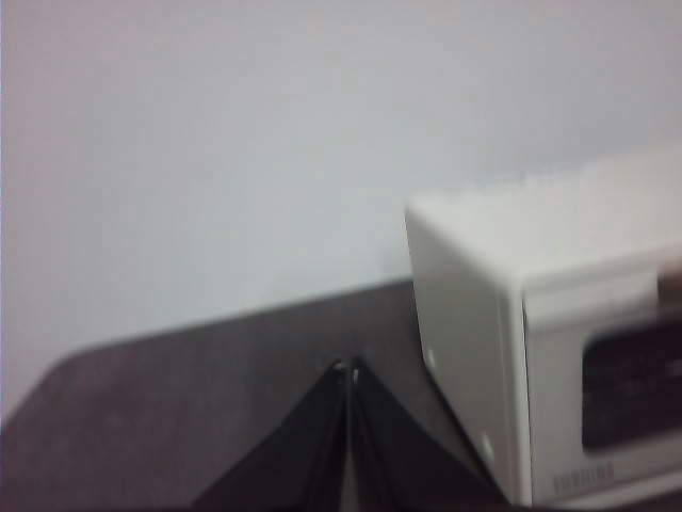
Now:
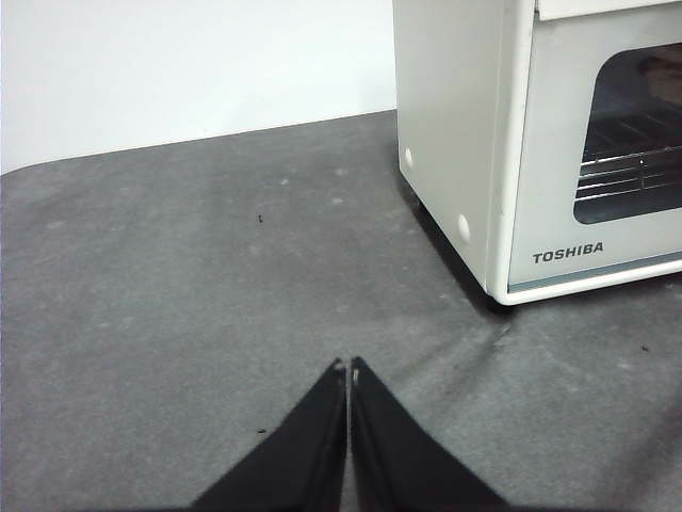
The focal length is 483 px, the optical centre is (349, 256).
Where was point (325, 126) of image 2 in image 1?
[349, 296]
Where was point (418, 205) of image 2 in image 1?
[442, 397]
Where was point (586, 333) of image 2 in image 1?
out of view
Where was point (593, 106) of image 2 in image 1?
[583, 376]
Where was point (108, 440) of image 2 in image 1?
out of view
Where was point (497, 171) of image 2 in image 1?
[513, 424]
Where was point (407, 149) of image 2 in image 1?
[430, 350]
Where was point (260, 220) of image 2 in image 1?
hidden
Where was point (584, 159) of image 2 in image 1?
[584, 411]
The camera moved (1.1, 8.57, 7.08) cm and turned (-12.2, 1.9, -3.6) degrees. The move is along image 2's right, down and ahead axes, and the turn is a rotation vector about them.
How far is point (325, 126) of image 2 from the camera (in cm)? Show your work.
Match in image 1: (349, 296)
Lens distortion: small
Without the rotation = (349, 296) rotated by (12.2, -1.9, 3.6) degrees = (334, 192)
Disparity in y = 192 - 126 = 66 px
Pixels from centre = 192 - 256 = -64 px
Depth = (focal length * move down - pixels from centre * move ahead) / disparity = (483 * 8.57 - (-64) * 7.08) / 66 = (4139.31 - (-453.12)) / 66 = 4592.43 / 66 = 69.6 cm
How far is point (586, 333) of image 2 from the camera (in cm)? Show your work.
Match in image 1: out of view, so can't triangulate
Depth: about 29.5 cm
